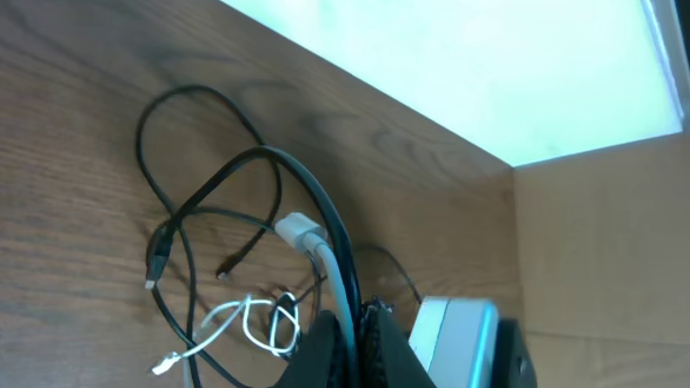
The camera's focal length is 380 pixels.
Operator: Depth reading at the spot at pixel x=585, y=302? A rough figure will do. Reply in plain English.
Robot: Its depth is about 836 mm.
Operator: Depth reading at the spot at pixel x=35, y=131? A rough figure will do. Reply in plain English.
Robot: Its depth is about 304 mm.
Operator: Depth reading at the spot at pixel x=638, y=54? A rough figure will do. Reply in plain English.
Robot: Its depth is about 527 mm.
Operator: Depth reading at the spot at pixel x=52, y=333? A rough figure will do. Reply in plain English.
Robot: Its depth is about 291 mm.
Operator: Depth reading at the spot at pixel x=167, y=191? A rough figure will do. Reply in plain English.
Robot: Its depth is about 368 mm.
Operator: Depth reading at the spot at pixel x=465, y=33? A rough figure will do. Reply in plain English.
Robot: Its depth is about 491 mm.
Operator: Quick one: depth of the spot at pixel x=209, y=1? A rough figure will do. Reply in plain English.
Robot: Roughly 431 mm.
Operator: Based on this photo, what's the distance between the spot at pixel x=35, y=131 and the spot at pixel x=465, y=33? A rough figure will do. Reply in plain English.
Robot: Roughly 469 mm.
